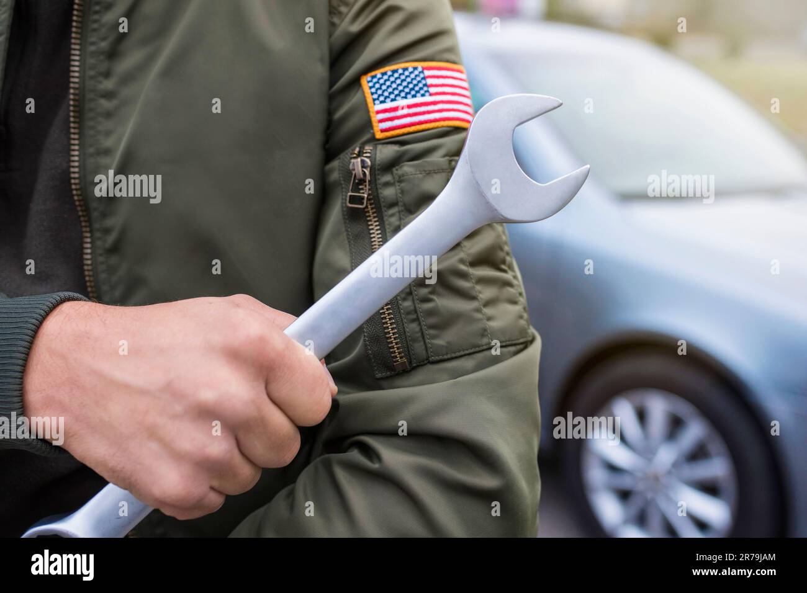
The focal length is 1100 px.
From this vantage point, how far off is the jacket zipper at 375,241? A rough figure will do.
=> About 55 centimetres
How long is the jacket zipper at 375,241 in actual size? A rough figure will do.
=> About 11 centimetres
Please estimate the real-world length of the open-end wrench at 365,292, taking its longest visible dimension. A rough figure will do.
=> About 33 centimetres
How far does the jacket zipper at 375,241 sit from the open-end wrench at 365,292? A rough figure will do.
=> About 4 centimetres
